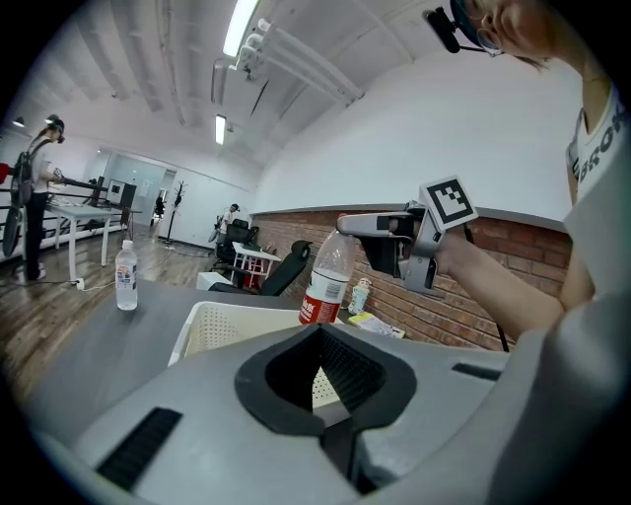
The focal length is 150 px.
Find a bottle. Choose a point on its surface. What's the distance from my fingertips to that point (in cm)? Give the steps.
Where the fingertips would meet: at (326, 319), depth ≈ 11.0 cm
Bottle: at (333, 265), depth ≈ 21.7 cm
Ahead = object depth - fingertip depth = 21.7 - 11.0 = 10.7 cm
Right of the fingertips ≈ 1.7 cm
Down from the fingertips ≈ -3.2 cm
Total distance = √(ahead² + right² + down²) = √(10.7² + 1.7² + (-3.2)²) = 11.3 cm
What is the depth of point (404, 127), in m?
0.754
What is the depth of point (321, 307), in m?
0.226
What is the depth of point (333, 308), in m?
0.230
